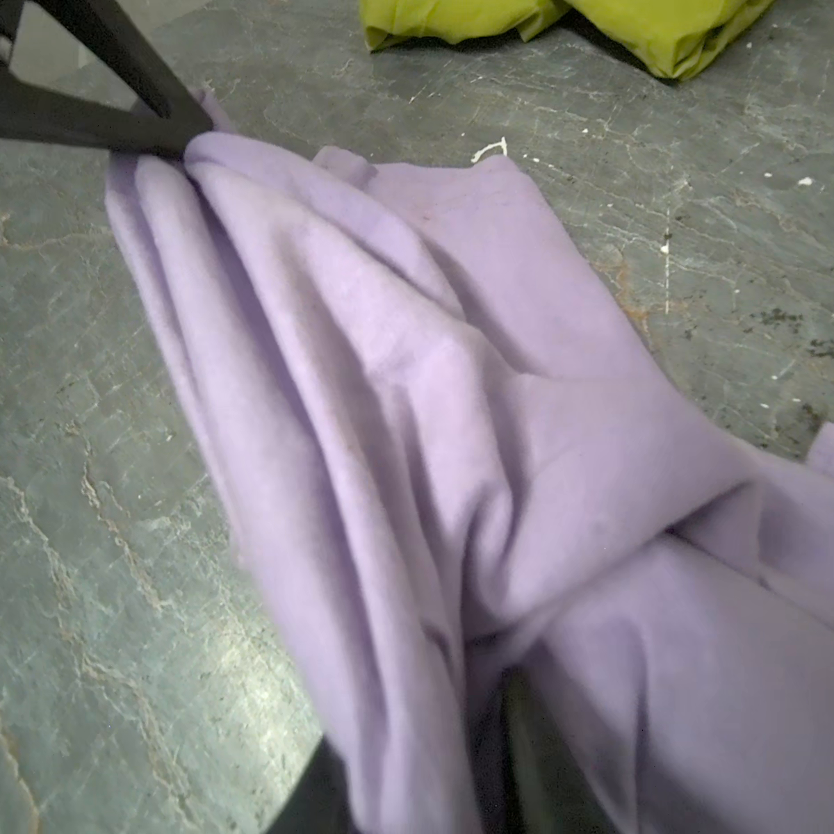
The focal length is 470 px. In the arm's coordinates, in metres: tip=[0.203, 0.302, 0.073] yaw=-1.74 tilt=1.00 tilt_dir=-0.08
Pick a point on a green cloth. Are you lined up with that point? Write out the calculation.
Green cloth: pixel (675, 33)
Where the gripper would land if lowered vertically: (441, 682)
Offset right in the picture ≈ 0.122 m
Offset up in the picture ≈ 0.284 m
Picture right, in the arm's axes = (cos(yaw), sin(yaw)) = (cos(-1.74), sin(-1.74)) = (-0.168, -0.986)
Picture up, in the arm's axes = (-sin(yaw), cos(yaw)) = (0.986, -0.168)
Move = offset right × picture right + offset up × picture up = 0.122 × (-0.168, -0.986) + 0.284 × (0.986, -0.168) = (0.260, -0.168) m
New position = tip + move = (0.203, 0.302) + (0.260, -0.168) = (0.463, 0.134) m
Distance to move = √(0.260² + (-0.168)²) = 0.310 m
Lined up (within 0.02 m)? 0.310 ≥ 0.02, so no
